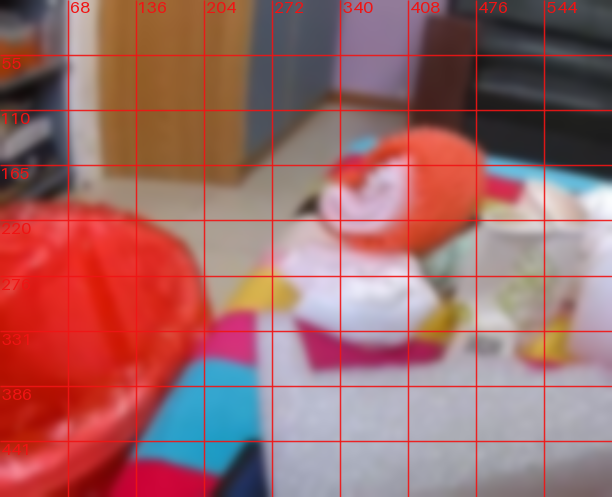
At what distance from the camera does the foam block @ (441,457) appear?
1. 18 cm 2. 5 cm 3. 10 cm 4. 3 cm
3
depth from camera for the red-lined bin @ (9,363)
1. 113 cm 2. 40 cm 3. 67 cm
2
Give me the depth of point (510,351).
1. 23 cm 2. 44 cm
1
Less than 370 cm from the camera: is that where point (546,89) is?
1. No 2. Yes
2
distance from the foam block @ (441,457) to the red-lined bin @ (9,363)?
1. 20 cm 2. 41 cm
2
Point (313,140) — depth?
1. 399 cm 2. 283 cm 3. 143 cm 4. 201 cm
4
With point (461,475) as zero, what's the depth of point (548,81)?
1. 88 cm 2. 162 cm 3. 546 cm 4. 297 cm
2
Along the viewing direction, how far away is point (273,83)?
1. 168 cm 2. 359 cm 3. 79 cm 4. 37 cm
1
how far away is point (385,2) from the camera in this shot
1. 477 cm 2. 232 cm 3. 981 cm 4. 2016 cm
2
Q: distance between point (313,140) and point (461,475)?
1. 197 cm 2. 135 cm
1
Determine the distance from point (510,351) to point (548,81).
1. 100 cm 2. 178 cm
2
